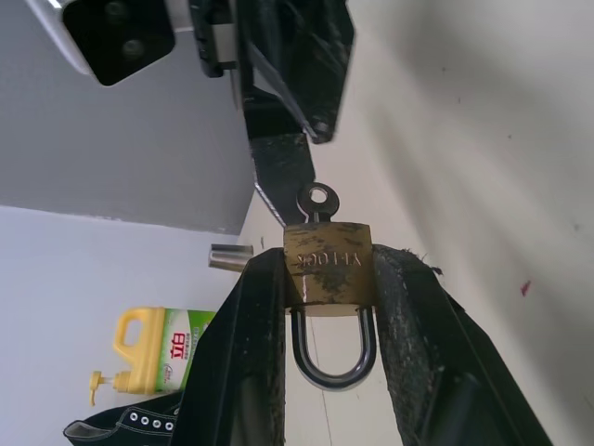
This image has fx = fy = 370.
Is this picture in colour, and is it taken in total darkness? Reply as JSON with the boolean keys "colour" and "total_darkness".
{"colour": true, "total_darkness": false}
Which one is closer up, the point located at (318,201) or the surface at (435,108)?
the point located at (318,201)
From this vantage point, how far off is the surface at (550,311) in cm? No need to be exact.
14 cm
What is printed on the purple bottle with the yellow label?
The bottle is yellow, its label green.
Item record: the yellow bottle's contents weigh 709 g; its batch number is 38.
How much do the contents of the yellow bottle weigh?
The yellow bottle's contents weigh 709 g.
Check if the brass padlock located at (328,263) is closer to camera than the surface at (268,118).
yes
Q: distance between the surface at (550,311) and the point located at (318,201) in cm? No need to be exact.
10 cm
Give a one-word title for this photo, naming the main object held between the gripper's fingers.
Padlock
